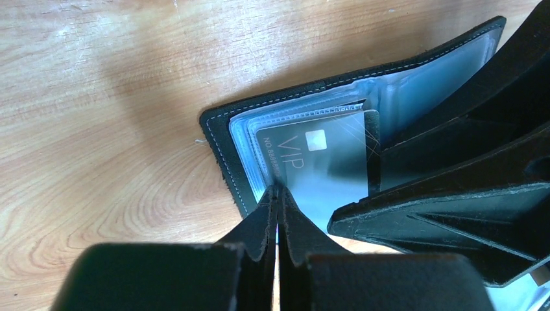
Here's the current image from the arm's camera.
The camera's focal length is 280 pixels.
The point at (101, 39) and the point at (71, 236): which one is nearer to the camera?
the point at (101, 39)
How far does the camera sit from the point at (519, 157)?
around 9.4 cm
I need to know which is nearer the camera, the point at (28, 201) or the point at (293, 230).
the point at (293, 230)
